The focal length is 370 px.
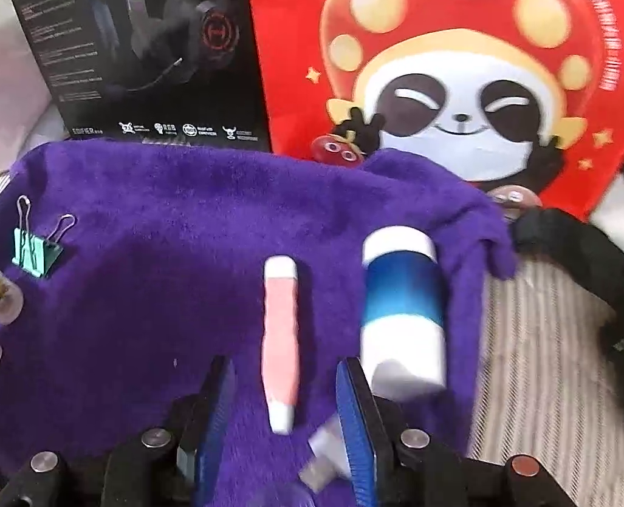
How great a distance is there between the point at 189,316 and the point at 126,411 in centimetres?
6.1

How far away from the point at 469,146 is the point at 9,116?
0.372 meters

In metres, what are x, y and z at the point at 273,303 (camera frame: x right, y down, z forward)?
(-0.018, 0.024, 0.179)

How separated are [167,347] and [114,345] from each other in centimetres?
3.3

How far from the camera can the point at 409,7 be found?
0.471 ft

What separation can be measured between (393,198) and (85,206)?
0.214 m

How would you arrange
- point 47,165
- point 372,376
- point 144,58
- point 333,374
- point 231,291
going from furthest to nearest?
point 47,165, point 144,58, point 231,291, point 333,374, point 372,376

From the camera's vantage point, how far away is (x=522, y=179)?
198 mm

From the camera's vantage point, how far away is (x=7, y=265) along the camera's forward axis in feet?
0.690

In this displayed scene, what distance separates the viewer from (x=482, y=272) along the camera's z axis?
16.3cm

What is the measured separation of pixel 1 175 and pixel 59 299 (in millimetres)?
228

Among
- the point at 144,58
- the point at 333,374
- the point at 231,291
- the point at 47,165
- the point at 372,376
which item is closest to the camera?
the point at 372,376

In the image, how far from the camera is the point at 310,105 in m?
0.204

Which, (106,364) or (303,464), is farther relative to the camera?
(106,364)

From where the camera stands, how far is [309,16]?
0.162 m

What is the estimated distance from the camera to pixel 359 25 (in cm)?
15.8

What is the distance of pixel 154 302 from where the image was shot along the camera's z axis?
0.631 feet

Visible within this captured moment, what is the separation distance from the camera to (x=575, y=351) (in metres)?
0.173

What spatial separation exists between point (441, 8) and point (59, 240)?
27.5 centimetres

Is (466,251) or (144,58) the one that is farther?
(144,58)

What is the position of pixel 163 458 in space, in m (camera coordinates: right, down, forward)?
(-0.031, 0.043, 0.066)

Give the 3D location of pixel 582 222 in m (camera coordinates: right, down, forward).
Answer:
(0.175, -0.022, 0.194)

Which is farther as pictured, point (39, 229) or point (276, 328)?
point (39, 229)
